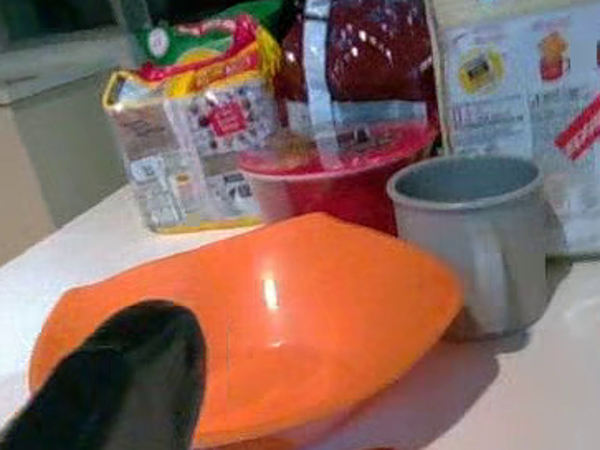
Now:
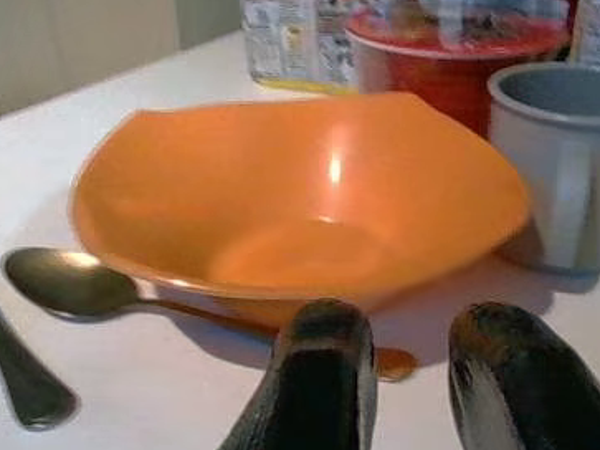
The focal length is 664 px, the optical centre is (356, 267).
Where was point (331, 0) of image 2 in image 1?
[212, 144]
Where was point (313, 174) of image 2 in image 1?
[251, 307]
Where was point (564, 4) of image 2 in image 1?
[422, 105]
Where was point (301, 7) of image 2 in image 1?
[184, 156]
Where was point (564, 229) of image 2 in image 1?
[488, 297]
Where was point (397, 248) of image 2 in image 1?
[347, 354]
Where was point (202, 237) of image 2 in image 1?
hidden
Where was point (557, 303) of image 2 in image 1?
[503, 365]
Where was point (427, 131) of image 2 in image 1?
[343, 243]
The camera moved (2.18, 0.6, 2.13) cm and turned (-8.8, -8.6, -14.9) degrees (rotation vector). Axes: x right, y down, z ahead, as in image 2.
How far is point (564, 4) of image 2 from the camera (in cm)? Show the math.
Match in image 1: (422, 105)
Lens distortion: small
With the camera's turn undone = (422, 105) rotated by (8.8, 8.6, 14.9) degrees = (587, 24)
Shift in x = 587 - 564 = 23 px
Pixels from centre = 587 - 356 = 231 px
Depth = (focal length * move right - pixels from centre * move ahead) / shift = (664 * 2.18 - 231 * 2.13) / 23 = (1447.52 - 492.03) / 23 = 955.49 / 23 = 41.5 cm
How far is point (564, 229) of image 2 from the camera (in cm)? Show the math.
Match in image 1: (488, 297)
Lens distortion: small
With the camera's turn undone = (488, 297) rotated by (8.8, 8.6, 14.9) degrees = (595, 243)
Shift in x = 595 - 564 = 31 px
Pixels from centre = 595 - 356 = 239 px
Depth = (focal length * move right - pixels from centre * move ahead) / shift = (664 * 2.18 - 239 * 2.13) / 31 = (1447.52 - 509.07) / 31 = 938.45 / 31 = 30.3 cm
